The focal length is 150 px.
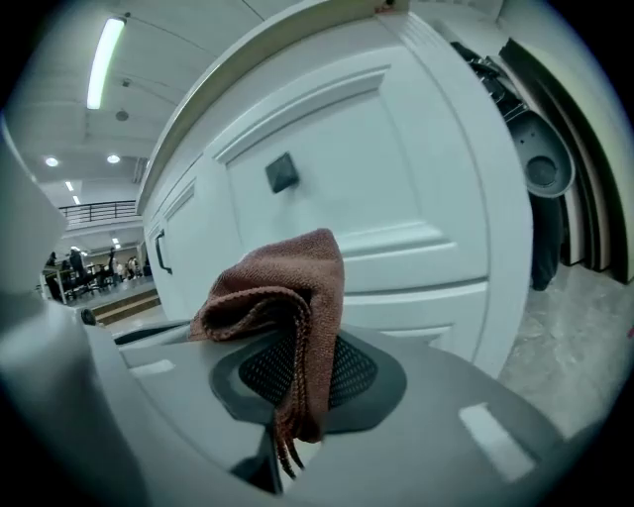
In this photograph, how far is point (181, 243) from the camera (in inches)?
10.28

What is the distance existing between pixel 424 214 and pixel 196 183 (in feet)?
1.008

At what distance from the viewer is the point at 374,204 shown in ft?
0.367

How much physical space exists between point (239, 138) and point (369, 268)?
0.204 m

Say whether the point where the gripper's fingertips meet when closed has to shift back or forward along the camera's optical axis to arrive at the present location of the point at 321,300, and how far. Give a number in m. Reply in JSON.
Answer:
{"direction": "back", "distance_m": 0.025}

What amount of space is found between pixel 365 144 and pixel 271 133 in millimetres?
100

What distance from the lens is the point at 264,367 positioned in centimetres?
6.3

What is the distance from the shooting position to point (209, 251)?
8.14 inches

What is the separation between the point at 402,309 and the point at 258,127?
0.229m

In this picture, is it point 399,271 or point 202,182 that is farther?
point 202,182

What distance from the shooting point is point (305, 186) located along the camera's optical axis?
0.133 meters

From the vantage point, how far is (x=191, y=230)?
0.759ft

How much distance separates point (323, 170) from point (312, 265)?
87mm

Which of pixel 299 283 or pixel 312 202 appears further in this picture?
pixel 312 202

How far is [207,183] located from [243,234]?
4.19 inches

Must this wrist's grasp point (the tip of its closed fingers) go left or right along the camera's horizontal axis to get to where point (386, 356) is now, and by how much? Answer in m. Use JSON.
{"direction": "right", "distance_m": 0.038}

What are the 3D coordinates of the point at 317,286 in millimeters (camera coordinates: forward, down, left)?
(83, 21, 0)

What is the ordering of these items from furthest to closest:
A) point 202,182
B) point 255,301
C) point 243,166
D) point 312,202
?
point 202,182
point 243,166
point 312,202
point 255,301

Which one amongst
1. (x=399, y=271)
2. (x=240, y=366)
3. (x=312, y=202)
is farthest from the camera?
(x=312, y=202)

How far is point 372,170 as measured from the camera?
0.351 ft

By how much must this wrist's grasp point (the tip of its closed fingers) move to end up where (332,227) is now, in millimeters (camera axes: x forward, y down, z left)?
(23, -72, -20)

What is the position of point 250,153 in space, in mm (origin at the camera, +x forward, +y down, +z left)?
(150, -111, 79)

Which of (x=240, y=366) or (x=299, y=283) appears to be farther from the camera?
(x=299, y=283)

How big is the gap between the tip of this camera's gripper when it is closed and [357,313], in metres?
0.046

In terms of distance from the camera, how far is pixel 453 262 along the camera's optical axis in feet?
0.297

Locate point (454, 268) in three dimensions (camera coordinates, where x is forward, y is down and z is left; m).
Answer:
(0.091, 0.015, -0.104)

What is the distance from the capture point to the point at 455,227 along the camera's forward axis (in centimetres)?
8.7
